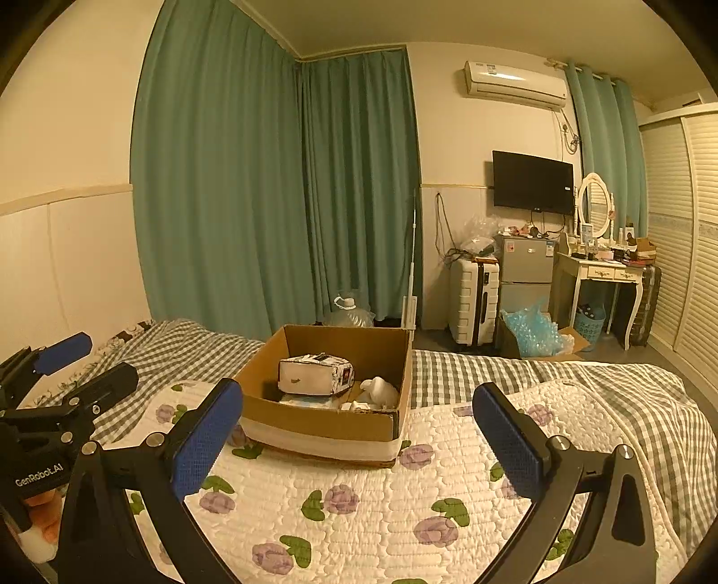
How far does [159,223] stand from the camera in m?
0.82

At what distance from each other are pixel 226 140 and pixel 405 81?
1570mm

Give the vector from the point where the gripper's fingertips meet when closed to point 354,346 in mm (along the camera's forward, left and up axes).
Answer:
(322, 7, -39)

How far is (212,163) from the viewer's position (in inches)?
41.68

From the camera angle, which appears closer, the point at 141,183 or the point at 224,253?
the point at 141,183

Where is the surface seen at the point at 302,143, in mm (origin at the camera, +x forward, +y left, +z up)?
(1980, 454, 1296)

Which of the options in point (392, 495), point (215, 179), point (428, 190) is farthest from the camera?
point (428, 190)

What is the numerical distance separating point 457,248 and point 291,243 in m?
1.25

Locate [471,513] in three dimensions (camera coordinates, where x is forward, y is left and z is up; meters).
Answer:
(0.223, -0.128, -0.239)

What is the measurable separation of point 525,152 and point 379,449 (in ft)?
7.56

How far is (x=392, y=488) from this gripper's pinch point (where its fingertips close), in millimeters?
250

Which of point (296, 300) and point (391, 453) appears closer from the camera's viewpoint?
point (391, 453)

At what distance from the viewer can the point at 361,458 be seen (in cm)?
29.8

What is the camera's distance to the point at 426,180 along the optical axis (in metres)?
1.94

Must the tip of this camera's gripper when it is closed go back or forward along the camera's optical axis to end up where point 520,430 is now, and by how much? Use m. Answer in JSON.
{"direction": "back", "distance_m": 0.060}

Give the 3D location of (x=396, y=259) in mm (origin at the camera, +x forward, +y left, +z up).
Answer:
(2212, -318, 337)

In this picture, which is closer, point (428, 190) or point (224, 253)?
point (224, 253)

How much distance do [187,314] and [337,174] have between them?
5.329 feet

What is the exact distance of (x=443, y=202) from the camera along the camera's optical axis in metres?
1.95

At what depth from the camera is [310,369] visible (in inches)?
14.58

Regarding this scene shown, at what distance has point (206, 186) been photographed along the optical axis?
105.0 cm

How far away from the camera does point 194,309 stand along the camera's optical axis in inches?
41.27

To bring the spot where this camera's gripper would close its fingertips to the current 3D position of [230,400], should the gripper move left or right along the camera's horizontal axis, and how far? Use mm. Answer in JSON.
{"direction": "left", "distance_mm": 50}

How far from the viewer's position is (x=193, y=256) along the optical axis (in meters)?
1.03

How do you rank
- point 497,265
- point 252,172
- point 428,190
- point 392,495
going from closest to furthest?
point 392,495 → point 252,172 → point 497,265 → point 428,190

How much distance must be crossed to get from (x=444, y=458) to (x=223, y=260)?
126.3 cm

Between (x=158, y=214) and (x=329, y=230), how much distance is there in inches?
60.01
